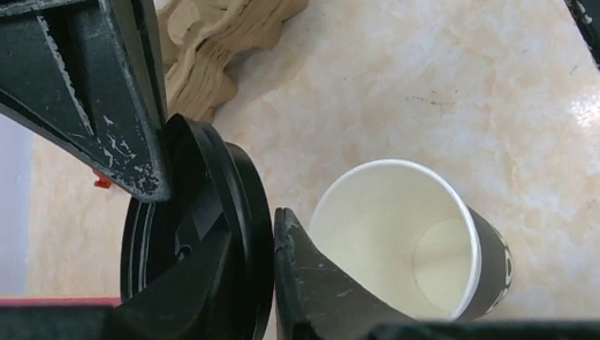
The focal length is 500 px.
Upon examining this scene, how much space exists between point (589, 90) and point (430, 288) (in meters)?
0.153

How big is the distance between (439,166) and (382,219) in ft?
0.218

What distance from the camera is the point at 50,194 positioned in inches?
26.93

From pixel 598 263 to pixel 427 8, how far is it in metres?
0.207

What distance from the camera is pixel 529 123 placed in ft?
1.051

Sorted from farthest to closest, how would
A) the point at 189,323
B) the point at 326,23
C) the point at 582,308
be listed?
the point at 326,23 → the point at 582,308 → the point at 189,323

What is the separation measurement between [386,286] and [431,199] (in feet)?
0.224

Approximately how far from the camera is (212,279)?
0.092 metres

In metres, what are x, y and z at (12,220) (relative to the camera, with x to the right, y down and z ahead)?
(-0.433, 0.076, 0.711)

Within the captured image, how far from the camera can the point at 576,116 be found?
0.305 meters

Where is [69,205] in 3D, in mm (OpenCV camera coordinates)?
(-309, 48, 642)

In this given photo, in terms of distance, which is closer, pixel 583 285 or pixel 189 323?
pixel 189 323

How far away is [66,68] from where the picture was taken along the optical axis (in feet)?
0.527

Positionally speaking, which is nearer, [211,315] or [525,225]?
[211,315]

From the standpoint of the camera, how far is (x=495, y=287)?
0.271 m

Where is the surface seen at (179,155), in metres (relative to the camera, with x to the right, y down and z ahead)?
(-0.046, -0.006, 0.183)

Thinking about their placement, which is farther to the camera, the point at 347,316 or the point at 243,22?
the point at 243,22

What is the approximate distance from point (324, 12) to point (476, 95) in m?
0.163

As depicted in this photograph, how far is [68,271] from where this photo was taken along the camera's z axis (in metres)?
0.607

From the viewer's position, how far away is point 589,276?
285 mm

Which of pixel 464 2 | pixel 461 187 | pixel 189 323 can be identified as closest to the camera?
pixel 189 323

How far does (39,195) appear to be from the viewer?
0.704 metres

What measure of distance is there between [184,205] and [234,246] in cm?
6.6
